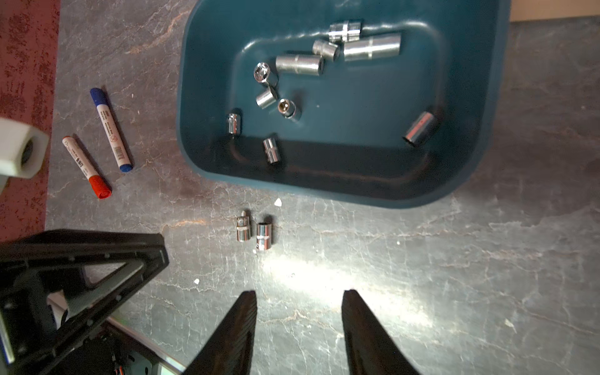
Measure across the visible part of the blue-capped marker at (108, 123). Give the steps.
Physical size ≈ 14.6 cm
Edges: (95, 88), (127, 171)
Size in the image = √((127 − 95)² + (171 − 88)²) = 89 px
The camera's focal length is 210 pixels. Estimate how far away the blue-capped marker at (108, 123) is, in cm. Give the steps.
Distance = focal length × physical size ÷ size in the image = 210 × 14.6 ÷ 89 = 34.4 cm
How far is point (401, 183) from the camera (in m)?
0.186
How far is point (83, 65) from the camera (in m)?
0.376
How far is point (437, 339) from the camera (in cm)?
18.5
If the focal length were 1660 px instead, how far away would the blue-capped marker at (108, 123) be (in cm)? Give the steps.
Distance = focal length × physical size ÷ size in the image = 1660 × 14.6 ÷ 89 = 272.3 cm
